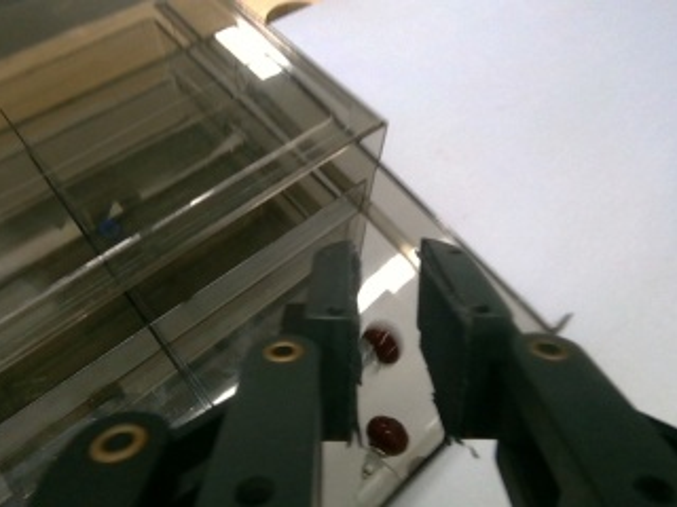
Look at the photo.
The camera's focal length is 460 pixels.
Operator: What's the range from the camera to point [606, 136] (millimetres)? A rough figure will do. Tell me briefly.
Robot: Roughly 275 mm from the viewpoint.
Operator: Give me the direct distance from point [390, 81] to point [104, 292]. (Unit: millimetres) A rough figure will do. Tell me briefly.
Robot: roughly 233 mm
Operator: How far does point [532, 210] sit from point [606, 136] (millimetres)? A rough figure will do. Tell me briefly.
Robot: Estimated: 80 mm.
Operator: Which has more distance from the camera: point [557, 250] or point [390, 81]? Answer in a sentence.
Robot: Point [390, 81] is deeper.
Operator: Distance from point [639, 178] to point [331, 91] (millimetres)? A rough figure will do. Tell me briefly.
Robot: About 218 mm apart.
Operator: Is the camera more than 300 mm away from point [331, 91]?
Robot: No.
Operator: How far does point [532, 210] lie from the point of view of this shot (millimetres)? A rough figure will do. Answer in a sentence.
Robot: The depth is 245 mm.
